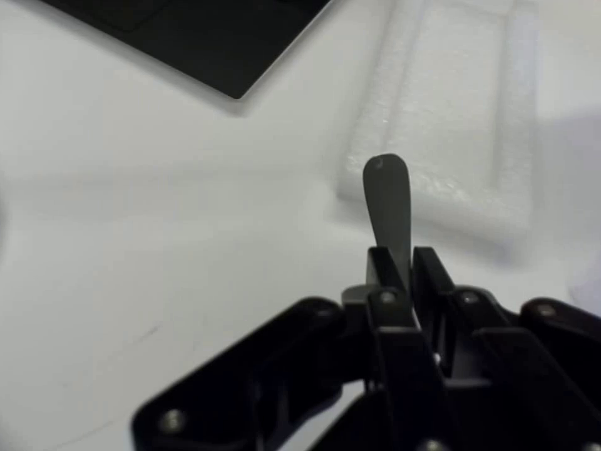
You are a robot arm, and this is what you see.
<question>Which one is closer up, the spoon at [388, 193] or the laptop at [225, 56]?</question>
<answer>spoon</answer>
<question>Give me the depth of the white foam at [456, 112]. (Unit: cm)</question>
<answer>32.1</answer>
<question>Camera-to-spot at [44, 108] range? (Unit: cm)</question>
<answer>30.4</answer>
<question>distance camera the spot at [217, 25]
(Unit: cm)</question>
<answer>35.0</answer>
<question>Of the two, the spot at [347, 207] and the spot at [171, 35], which is closest to the camera?</question>
<answer>spot at [347, 207]</answer>
<question>Please tell me the depth of the spot at [206, 200] as seen from the camera. (Unit: cm)</question>
<answer>28.2</answer>
<question>Of the spot at [305, 228] and the spot at [4, 44], is the latter farther from the camera? Return a boolean.</question>
<answer>True</answer>
<question>how far is it the spoon at [388, 193] to the spot at [206, 200]
(Unit: cm)</question>
<answer>13.2</answer>
